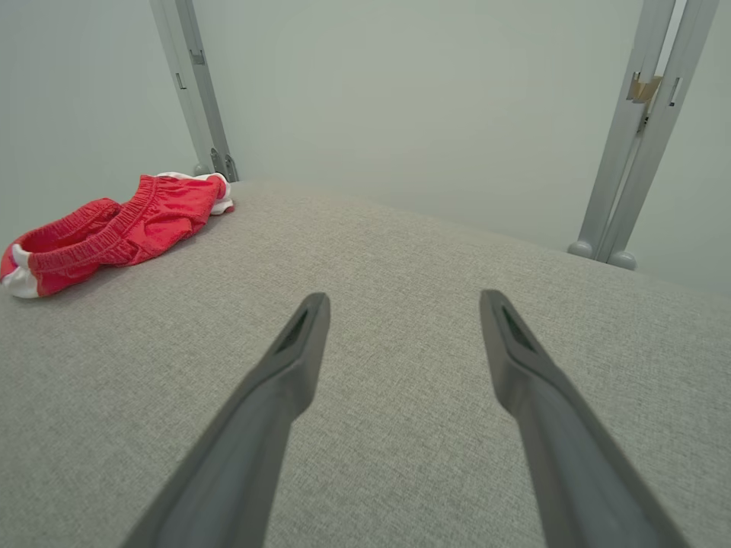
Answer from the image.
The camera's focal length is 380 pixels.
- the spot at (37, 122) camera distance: 29 in
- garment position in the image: (113, 229)
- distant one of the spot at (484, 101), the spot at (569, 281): the spot at (484, 101)
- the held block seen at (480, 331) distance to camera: not visible
